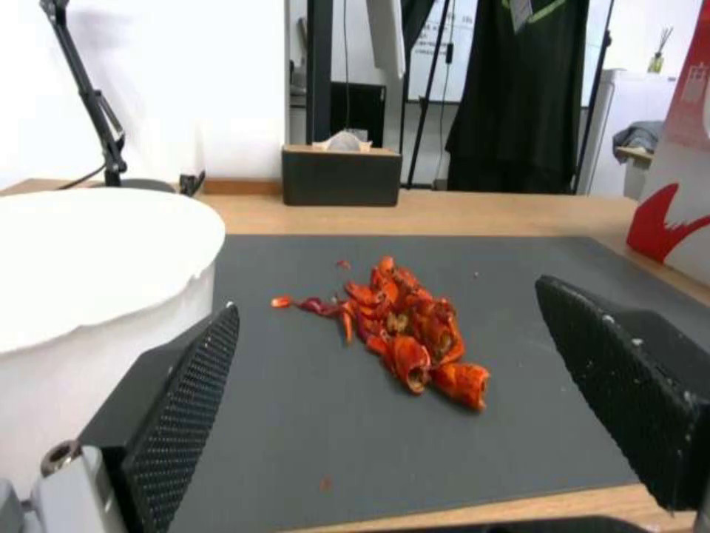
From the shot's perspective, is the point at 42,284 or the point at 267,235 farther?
the point at 267,235

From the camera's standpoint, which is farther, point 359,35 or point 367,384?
point 359,35

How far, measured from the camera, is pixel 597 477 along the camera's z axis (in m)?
0.25

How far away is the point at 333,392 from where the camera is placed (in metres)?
0.30

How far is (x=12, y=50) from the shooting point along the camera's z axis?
0.63 meters

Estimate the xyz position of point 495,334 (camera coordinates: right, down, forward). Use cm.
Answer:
(15.0, 5.2, 38.2)

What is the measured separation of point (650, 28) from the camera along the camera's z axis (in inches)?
102.11

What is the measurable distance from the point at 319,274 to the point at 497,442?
0.871 feet

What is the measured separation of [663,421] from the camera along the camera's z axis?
7.4 cm

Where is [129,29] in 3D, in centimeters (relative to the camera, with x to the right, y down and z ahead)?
(-41.5, -33.2, 65.2)

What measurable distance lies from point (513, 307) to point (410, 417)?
21.4 centimetres

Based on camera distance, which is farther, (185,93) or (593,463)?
(185,93)

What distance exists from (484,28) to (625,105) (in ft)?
6.92

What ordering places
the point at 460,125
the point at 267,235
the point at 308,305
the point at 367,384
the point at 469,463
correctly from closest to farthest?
the point at 469,463 < the point at 367,384 < the point at 308,305 < the point at 267,235 < the point at 460,125

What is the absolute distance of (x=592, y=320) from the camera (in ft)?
0.31

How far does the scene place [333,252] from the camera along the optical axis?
523 millimetres

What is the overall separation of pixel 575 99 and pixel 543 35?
19.7cm

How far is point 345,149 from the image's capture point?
27.15 inches

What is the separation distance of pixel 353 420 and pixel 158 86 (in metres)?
0.66

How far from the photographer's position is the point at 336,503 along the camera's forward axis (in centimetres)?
22.5

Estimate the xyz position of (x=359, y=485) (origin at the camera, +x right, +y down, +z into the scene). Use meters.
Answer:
(0.003, 0.106, 0.236)

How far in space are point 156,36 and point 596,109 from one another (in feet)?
9.96

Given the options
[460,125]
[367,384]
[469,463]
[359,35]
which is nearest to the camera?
[469,463]
